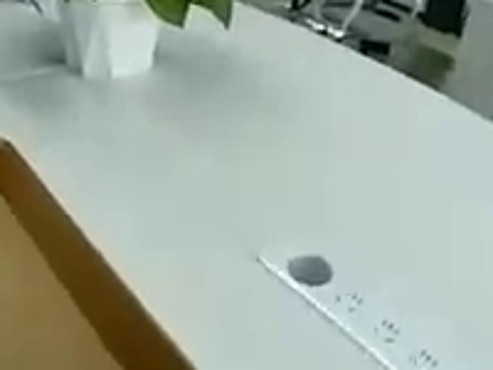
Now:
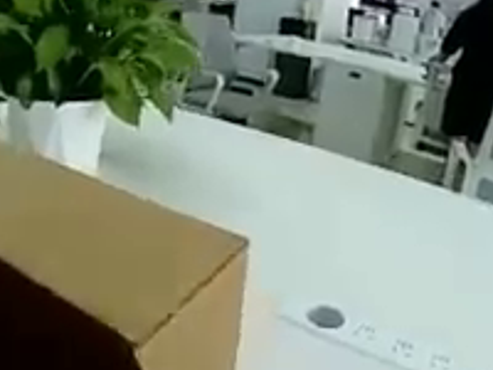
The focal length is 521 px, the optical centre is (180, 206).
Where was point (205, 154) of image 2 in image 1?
[281, 67]
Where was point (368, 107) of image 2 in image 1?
out of view
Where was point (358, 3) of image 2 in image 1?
out of view
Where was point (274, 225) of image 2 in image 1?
[313, 154]
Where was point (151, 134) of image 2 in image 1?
[231, 40]
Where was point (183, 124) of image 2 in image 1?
[273, 34]
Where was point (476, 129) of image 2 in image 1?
out of view
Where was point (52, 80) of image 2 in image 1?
out of view
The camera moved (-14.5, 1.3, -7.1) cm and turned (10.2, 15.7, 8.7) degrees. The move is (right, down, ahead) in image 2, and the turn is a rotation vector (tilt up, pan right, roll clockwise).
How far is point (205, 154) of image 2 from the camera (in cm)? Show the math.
Same point in image 1: (281, 67)
Lens distortion: too large to triangulate
Depth by eye ~ 95.8 cm
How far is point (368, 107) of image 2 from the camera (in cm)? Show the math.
Same point in image 1: out of view, so can't triangulate
Depth by eye ~ 301.3 cm
